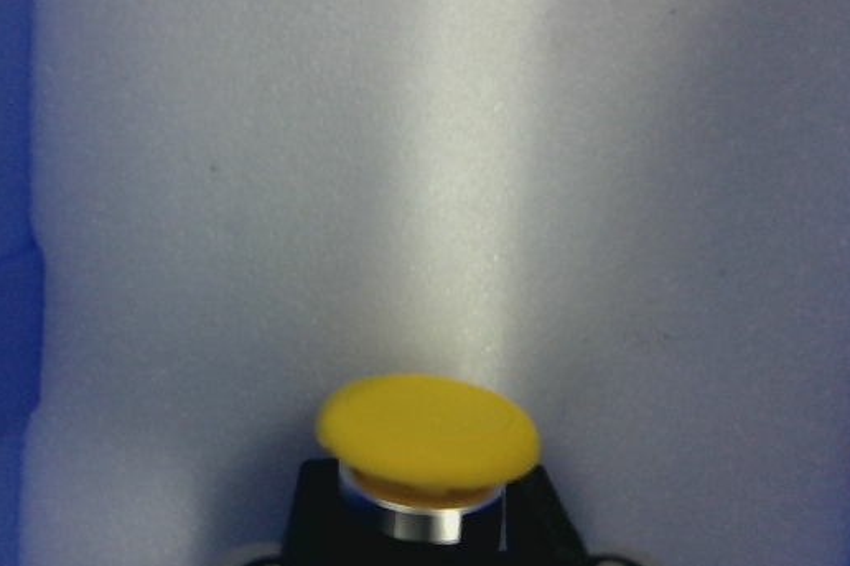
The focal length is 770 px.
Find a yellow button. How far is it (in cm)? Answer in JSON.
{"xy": [430, 433], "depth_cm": 14.2}
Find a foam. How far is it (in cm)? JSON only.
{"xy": [521, 119], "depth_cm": 15.1}
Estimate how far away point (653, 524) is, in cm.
16.4
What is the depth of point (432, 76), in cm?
15.0
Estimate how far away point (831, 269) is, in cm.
15.7
